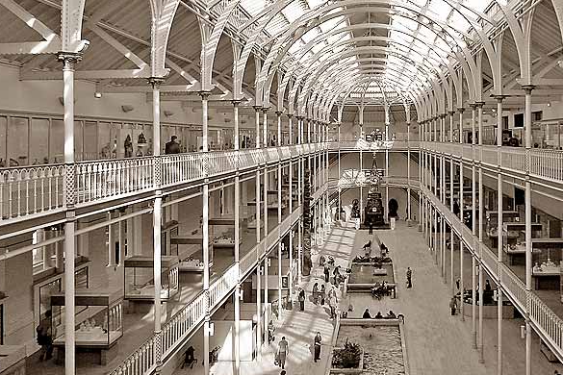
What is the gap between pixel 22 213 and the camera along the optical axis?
1036 cm

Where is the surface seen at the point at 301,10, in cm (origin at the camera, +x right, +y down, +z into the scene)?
(112, -921, 3295)

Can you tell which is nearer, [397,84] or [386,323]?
[386,323]

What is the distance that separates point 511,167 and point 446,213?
16.6 metres

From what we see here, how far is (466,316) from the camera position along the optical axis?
30.2 metres

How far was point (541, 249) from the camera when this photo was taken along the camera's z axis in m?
23.7

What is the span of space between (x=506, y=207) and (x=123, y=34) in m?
25.9

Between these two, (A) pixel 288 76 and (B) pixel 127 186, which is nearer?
(B) pixel 127 186

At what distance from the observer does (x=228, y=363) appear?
25.8 m

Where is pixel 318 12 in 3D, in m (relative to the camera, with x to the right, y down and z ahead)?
(1.59, -7.33, 26.58)

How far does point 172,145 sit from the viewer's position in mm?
24876

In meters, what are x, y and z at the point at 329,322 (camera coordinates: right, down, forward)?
(2.46, 6.89, 31.28)

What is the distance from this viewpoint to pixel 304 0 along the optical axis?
104ft

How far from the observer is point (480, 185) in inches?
971

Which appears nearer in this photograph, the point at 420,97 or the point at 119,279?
the point at 119,279

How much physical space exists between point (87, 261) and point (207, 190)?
639 cm

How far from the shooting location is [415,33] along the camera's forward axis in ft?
123

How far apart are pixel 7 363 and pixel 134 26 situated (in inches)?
478

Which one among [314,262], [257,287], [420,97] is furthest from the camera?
[420,97]

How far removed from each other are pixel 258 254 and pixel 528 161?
12.4 meters

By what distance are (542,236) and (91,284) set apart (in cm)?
2020

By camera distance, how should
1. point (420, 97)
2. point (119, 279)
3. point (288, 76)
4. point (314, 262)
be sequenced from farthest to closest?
1. point (420, 97)
2. point (314, 262)
3. point (288, 76)
4. point (119, 279)

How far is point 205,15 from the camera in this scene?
790 inches
